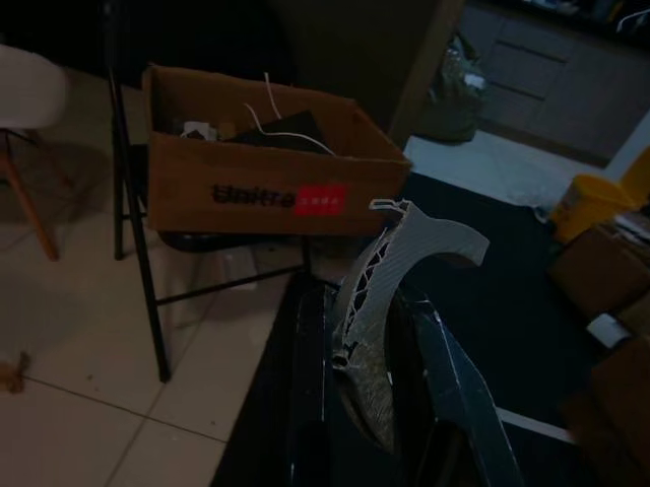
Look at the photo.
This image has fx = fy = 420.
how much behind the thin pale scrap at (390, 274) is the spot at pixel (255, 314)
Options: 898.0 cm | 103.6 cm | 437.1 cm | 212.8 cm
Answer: 103.6 cm
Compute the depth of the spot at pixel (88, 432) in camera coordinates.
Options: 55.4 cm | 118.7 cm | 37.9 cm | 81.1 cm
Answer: 81.1 cm
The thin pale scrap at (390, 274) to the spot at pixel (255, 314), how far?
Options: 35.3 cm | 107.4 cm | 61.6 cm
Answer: 107.4 cm
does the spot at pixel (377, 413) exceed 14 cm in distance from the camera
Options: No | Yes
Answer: No
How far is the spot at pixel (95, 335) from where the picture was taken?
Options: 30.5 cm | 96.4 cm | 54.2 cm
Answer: 96.4 cm
